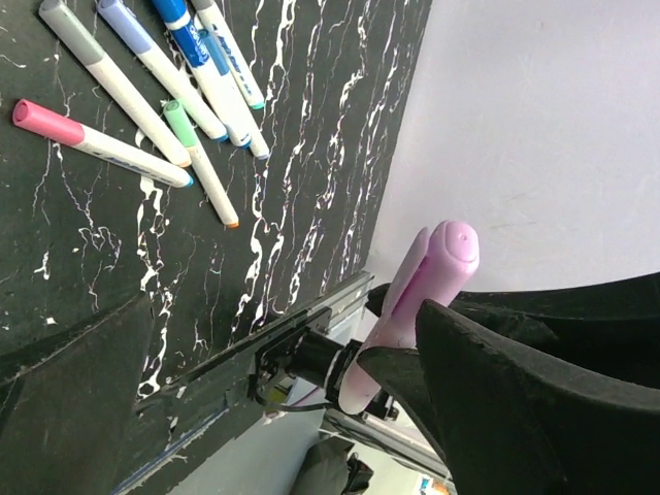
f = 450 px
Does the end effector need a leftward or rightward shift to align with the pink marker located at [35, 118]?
Confirmed: left.

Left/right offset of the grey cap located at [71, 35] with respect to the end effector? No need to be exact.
Close to 0.10m to the left.

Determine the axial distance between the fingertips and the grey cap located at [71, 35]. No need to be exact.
Looks like 0.13m.

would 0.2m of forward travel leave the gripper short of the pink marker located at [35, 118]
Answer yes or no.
no

